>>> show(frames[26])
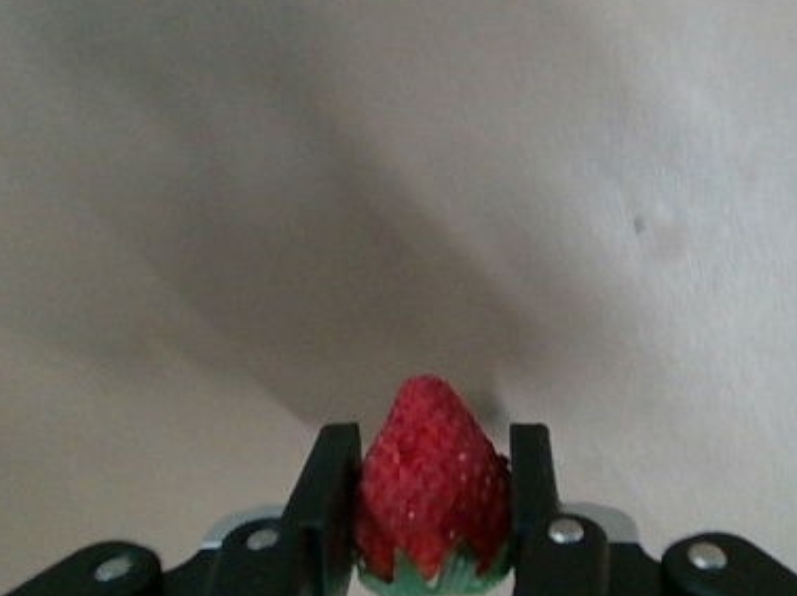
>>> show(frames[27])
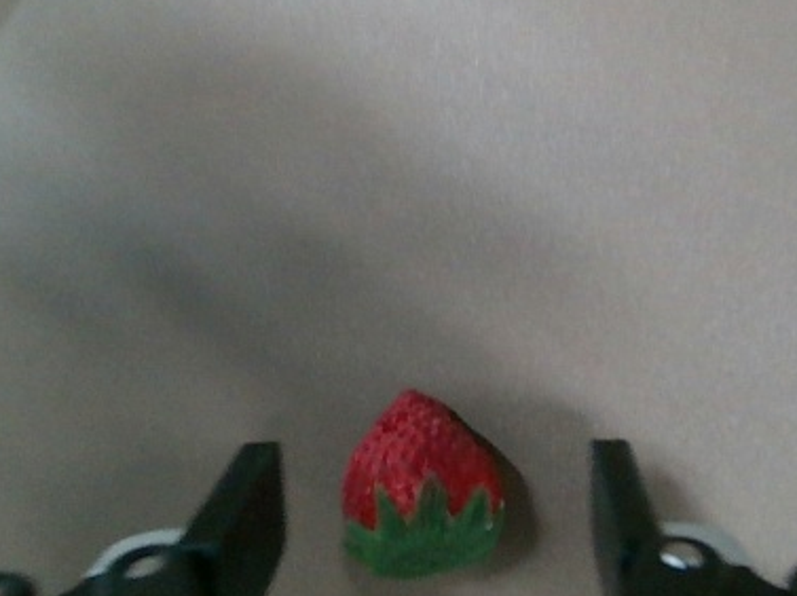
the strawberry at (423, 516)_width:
33 mm
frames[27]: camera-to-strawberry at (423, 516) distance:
159 mm
